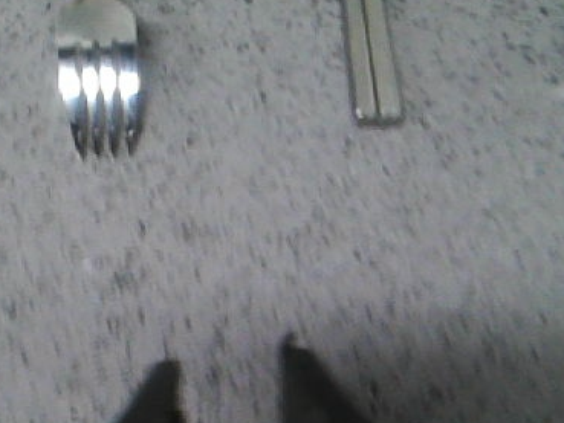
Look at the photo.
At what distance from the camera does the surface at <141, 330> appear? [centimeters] 20.0
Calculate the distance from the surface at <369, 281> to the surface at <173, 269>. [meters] 0.054
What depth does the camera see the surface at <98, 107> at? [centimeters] 22.0
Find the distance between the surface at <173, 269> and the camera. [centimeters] 20.7
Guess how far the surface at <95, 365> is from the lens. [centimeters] 19.6
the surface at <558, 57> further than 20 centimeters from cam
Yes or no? yes
